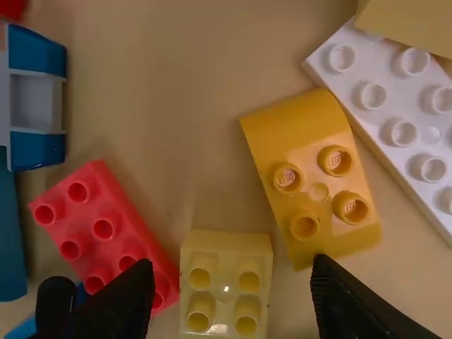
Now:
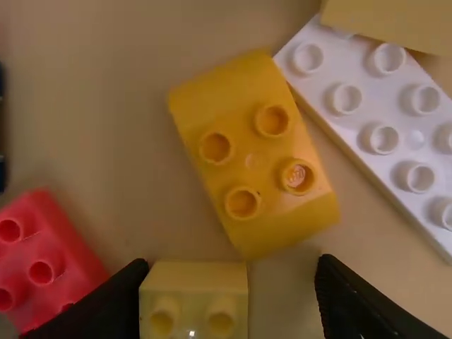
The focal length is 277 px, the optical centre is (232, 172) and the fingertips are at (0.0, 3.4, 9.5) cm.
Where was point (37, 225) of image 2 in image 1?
[99, 190]
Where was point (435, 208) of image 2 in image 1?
[444, 197]
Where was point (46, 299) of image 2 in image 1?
[107, 252]
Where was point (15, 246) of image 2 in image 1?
[82, 206]
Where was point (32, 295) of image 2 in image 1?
[95, 249]
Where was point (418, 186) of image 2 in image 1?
[430, 176]
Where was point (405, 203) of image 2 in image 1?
[417, 191]
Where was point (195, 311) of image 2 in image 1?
[228, 269]
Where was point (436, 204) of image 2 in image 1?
[446, 193]
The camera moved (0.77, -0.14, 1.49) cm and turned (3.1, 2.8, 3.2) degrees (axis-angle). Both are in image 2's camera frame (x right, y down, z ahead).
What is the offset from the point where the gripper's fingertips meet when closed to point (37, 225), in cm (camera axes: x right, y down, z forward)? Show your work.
In image 1: (99, 190)
Lens distortion: small
Corrected for the turn = (99, 190) rotated by (-3.1, -2.8, -3.2) degrees = (83, 214)
Parallax in x = 83 − 37 = 46 px
Pixels from centre = 83 − 232 = -149 px
Depth = (focal length × move right − pixels from centre × move ahead) / parallax = (277 × 0.77 − (-149) × 1.49) / 46 = (213.29 − (-222.01)) / 46 = 435.3 / 46 = 9.5 cm
Right of the camera ≈ -6.8 cm
Down from the camera ≈ 1.9 cm
Offset = (right, down, depth) − fingertips = (-6.8, 1.9, 9.5) − (0.0, 3.4, 9.5) = (-6.8, -1.5, 0.0) cm
Between the fingers? no
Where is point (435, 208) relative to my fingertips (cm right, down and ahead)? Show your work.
In image 1: (444, 197)
Lens distortion: small
Corrected for the turn = (444, 197) rotated by (-3.1, -2.8, -3.2) degrees = (426, 200)
Parallax in x = 426 − 435 = -9 px, too small to triangulate
Depth by eye ≈ 8.8 cm
Right of the camera = (x − centre x) × depth / focal length = (435 − 232) × 8.8 / 277 = 6.4 cm
Down from the camera = (y − centre y) × depth / focal length = (208 − 172) × 8.8 / 277 = 1.1 cm
Offset = (right, down, depth) − fingertips = (6.4, 1.1, 8.8) − (0.0, 3.4, 9.5) = (6.4, -2.3, -0.7) cm
Between the fingers? no
